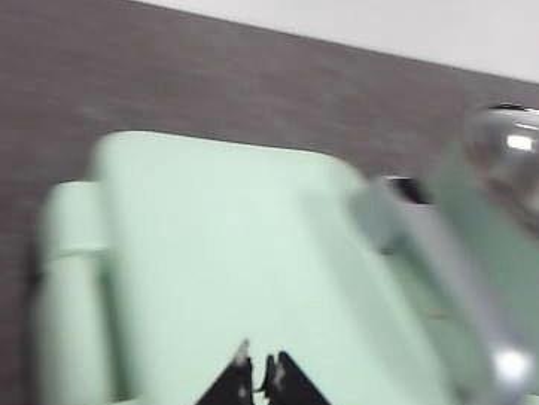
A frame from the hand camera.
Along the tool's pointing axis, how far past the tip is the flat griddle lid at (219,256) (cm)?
Still 18.0 centimetres.
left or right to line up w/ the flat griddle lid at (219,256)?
The flat griddle lid at (219,256)? left.
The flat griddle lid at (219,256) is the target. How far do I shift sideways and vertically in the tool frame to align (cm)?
The gripper should go 2.0 centimetres to the left and 5.7 centimetres down.
